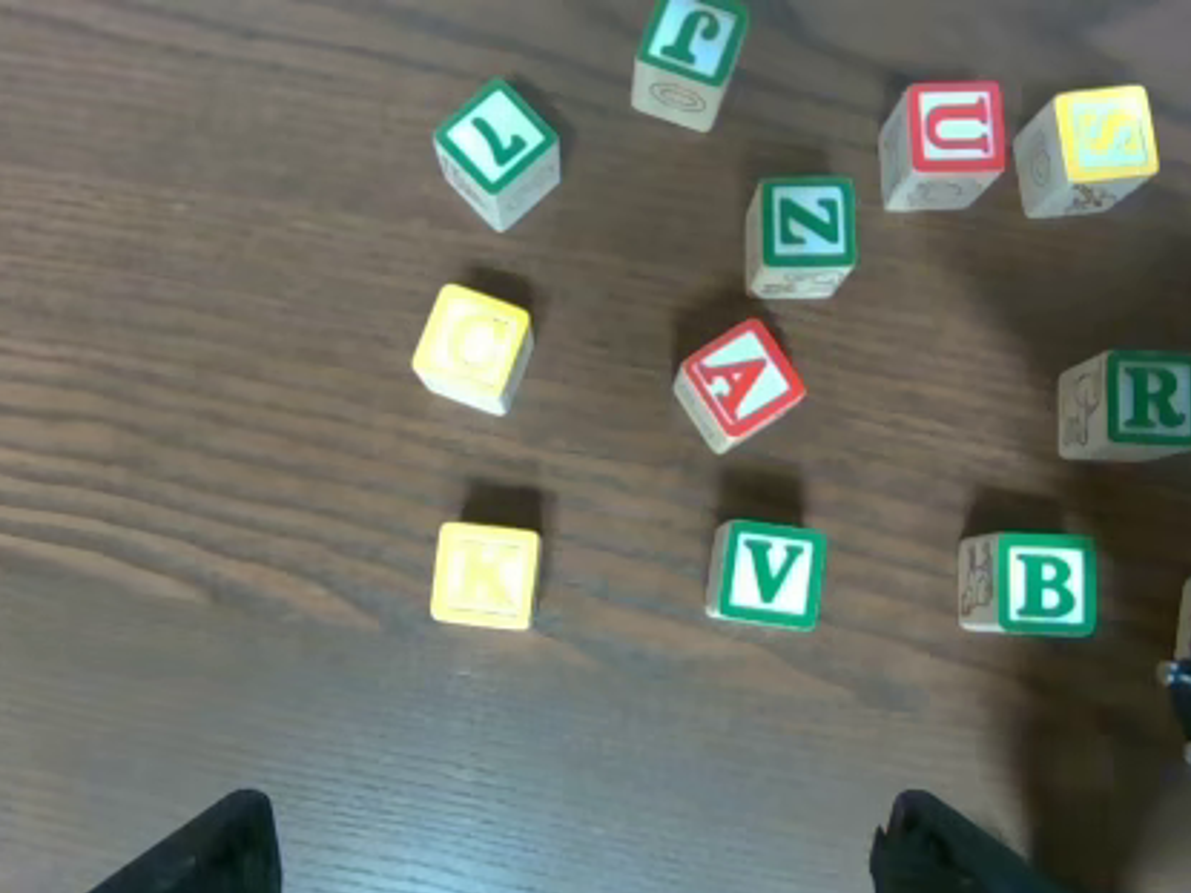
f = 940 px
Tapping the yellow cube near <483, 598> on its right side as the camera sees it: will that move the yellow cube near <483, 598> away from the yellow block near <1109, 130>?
Yes.

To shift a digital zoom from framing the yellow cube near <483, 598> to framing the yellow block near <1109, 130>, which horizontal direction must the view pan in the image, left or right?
Right.

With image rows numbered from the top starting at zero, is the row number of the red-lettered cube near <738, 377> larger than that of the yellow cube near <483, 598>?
No.

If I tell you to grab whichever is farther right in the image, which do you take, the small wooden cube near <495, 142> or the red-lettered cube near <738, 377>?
The red-lettered cube.

